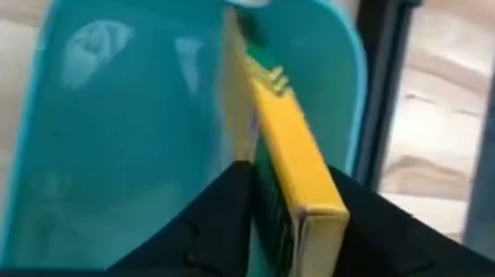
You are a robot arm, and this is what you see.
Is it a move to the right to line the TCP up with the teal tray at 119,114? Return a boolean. false
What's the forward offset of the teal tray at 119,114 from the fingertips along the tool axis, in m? 0.062
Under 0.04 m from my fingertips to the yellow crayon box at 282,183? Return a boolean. true
